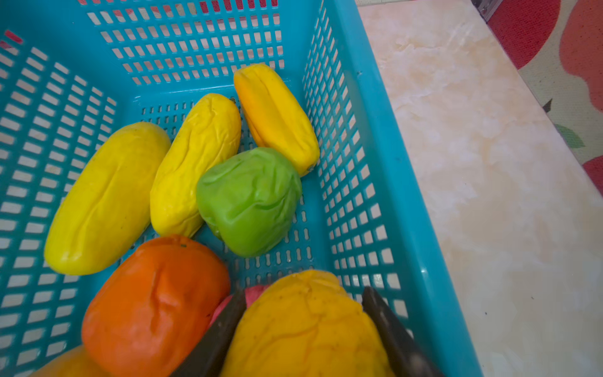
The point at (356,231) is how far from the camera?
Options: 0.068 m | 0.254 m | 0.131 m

0.131 m

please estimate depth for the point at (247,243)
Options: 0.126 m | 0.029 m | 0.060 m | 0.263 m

0.126 m

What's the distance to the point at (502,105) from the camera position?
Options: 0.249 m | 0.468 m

0.249 m

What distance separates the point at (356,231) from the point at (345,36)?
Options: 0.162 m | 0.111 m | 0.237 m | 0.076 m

0.111 m

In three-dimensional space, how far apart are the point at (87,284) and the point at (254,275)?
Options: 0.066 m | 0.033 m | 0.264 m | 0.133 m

0.133 m

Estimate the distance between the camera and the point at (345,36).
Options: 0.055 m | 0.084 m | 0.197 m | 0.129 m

0.129 m

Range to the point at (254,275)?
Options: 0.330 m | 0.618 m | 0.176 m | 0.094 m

0.176 m

